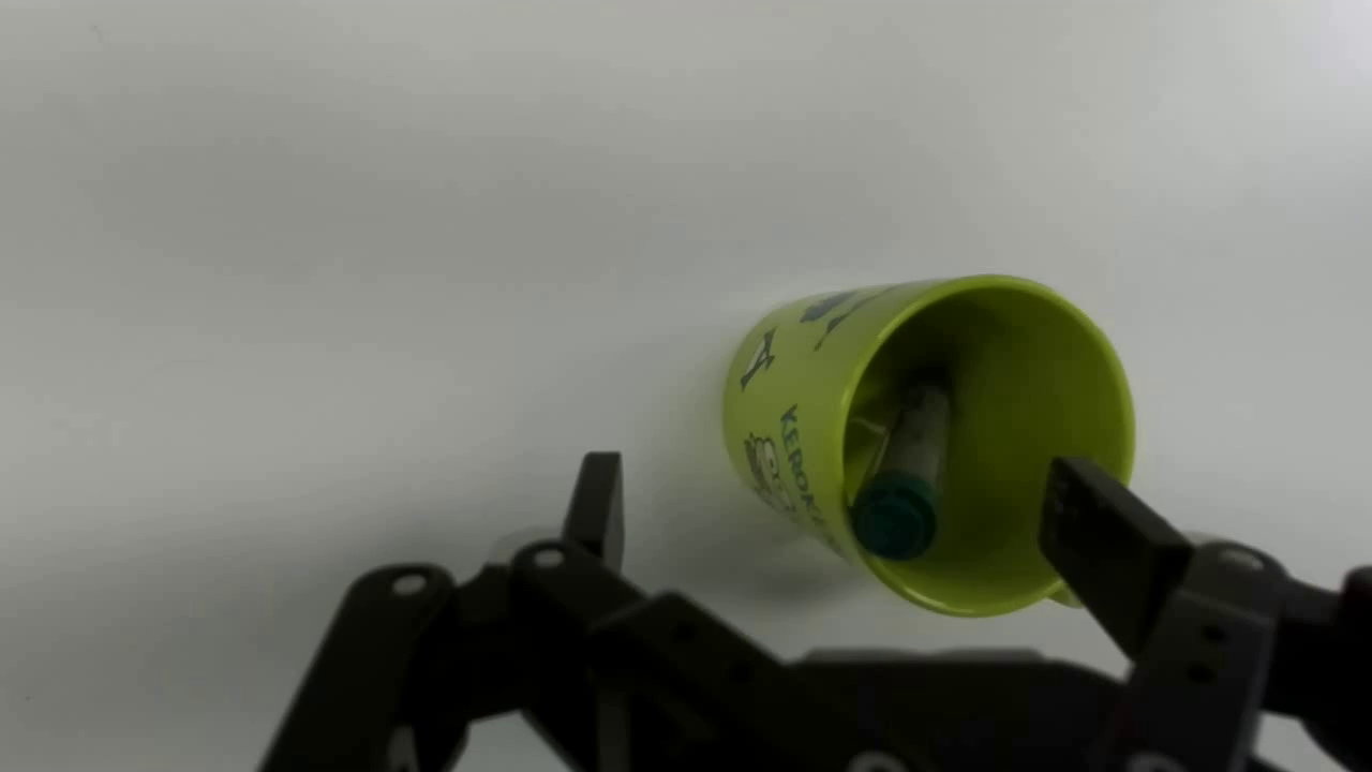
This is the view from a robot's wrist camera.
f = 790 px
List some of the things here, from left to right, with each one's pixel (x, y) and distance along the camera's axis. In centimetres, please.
1. green mug: [810, 400]; 18.8 cm
2. marker with teal cap: [893, 516]; 16.5 cm

